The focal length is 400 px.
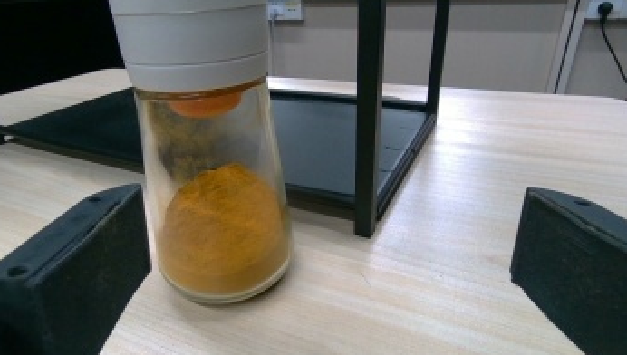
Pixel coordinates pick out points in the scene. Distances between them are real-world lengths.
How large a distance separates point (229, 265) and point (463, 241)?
134mm

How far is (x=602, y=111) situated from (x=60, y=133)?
1.816 ft

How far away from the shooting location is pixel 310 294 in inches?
7.52

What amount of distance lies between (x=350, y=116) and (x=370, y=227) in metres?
0.17

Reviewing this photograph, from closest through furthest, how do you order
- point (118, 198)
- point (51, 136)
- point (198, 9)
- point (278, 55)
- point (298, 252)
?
point (118, 198)
point (198, 9)
point (298, 252)
point (51, 136)
point (278, 55)

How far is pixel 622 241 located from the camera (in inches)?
2.87

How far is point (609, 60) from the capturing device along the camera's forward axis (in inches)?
48.62

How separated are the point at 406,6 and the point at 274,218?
1.41m

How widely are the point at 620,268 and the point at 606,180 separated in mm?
271

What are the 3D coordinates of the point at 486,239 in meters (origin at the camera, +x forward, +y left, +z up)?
(0.229, -0.098, -0.035)

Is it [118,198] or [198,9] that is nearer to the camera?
[118,198]

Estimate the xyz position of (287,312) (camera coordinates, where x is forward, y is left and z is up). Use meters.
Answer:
(0.181, 0.012, -0.062)

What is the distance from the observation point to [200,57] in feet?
0.43

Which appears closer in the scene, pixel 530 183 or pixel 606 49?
pixel 530 183

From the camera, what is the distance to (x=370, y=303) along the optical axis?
0.612ft

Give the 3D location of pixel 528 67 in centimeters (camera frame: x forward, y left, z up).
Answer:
(133.5, -70.7, 36.3)

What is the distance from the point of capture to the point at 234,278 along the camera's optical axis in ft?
0.56

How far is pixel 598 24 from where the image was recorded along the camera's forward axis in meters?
1.21

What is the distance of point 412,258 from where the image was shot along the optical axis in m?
0.21

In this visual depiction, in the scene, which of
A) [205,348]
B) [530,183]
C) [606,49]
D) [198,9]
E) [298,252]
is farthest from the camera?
[606,49]

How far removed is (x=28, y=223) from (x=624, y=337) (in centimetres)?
30.1

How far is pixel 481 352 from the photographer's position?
0.16 metres

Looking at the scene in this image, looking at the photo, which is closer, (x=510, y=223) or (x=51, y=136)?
(x=510, y=223)
